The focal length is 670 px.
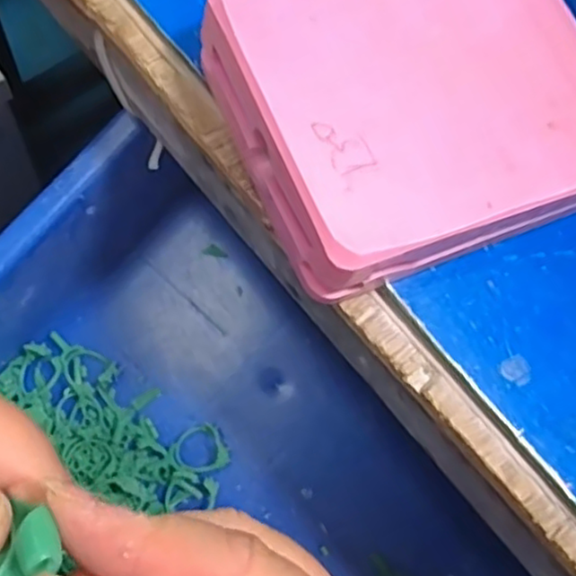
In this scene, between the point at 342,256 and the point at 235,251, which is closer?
the point at 342,256

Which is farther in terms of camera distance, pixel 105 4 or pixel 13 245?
pixel 13 245

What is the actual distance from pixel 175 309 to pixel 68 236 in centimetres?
7.4

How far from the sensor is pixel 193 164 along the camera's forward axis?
23.1 cm

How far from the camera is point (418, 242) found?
16.2 cm

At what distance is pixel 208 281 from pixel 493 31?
183mm

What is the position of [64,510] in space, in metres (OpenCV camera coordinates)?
(-0.044, 0.043, 0.127)

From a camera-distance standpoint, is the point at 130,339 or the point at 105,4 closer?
the point at 105,4

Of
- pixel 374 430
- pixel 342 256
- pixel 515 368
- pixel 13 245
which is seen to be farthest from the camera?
pixel 374 430

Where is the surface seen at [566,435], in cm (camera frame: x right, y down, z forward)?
(7.1, 3.8, 18.4)

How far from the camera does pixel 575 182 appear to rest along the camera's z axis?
6.98 inches

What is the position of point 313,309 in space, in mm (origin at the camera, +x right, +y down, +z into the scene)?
(8, 7, 228)

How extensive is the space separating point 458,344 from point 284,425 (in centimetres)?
14.8

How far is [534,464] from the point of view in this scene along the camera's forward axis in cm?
18.2

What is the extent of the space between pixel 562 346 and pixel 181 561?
121mm

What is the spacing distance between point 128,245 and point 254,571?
0.740 ft

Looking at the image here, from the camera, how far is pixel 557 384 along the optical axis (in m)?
0.19

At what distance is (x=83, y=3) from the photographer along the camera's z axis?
208 mm

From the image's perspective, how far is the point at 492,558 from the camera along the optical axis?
0.31 m

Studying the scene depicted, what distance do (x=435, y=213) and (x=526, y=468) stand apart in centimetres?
7.2

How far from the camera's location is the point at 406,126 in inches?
6.76

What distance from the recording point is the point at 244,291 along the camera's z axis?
33.1cm

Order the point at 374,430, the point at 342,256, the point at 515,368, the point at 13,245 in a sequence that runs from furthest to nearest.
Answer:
1. the point at 374,430
2. the point at 13,245
3. the point at 515,368
4. the point at 342,256
